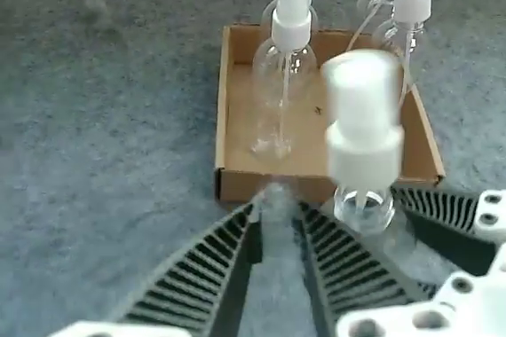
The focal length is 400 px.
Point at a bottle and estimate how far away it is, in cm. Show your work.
Location: (285, 65)
Endpoints: (253, 62), (316, 64)
Size in the image = √((316 - 253)² + (64 - 62)²) = 63 px
True size ≈ 4.0 cm
Distance from the camera = focal length × true size / size in the image = 400 × 4.0 / 63 = 25.4 cm
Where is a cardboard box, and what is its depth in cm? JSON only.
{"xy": [241, 175], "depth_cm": 25.3}
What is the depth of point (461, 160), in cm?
33.5
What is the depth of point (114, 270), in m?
0.243
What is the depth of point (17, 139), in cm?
29.0
